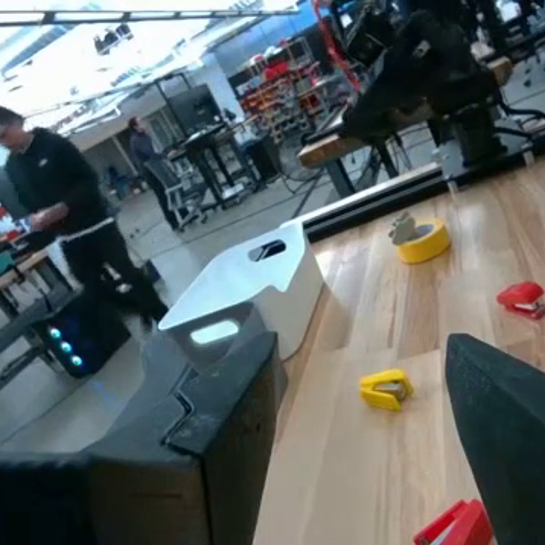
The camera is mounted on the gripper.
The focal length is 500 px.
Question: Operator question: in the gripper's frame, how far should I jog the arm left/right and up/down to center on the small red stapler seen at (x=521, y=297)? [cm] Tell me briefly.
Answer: It's 14.7 centimetres to the right and 9.5 centimetres down.

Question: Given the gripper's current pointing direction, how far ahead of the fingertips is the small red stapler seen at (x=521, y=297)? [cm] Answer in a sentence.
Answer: The approach depth from the fingertips to the small red stapler seen at (x=521, y=297) is about 27.4 centimetres.

